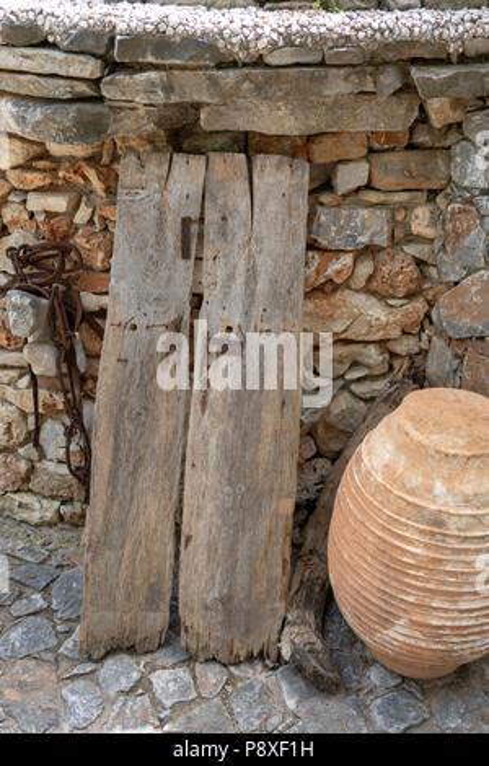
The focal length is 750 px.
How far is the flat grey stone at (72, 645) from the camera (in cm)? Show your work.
Opposite edges: (77, 626), (77, 660)
True size ≈ 11.3 cm
Size in pixels = 660 - 626 = 34 px
Depth = focal length × true size / size in pixels = 750 × 11.3 / 34 = 249.3 cm
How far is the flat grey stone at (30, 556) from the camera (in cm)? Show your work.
Opposite edges: (10, 554), (46, 558)
True size ≈ 14.3 cm
Size in pixels = √((46 - 10)² + (558 - 554)²) = 36 px
Depth = focal length × true size / size in pixels = 750 × 14.3 / 36 = 297.9 cm
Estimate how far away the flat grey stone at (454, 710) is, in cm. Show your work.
Opposite edges: (449, 689), (449, 731)
True size ≈ 13.2 cm
Size in pixels = 731 - 689 = 42 px
Depth = focal length × true size / size in pixels = 750 × 13.2 / 42 = 235.7 cm
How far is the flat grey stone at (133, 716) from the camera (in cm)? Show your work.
Opposite edges: (107, 723), (159, 723)
True size ≈ 15.9 cm
Size in pixels = 159 - 107 = 52 px
Depth = focal length × true size / size in pixels = 750 × 15.9 / 52 = 229.3 cm
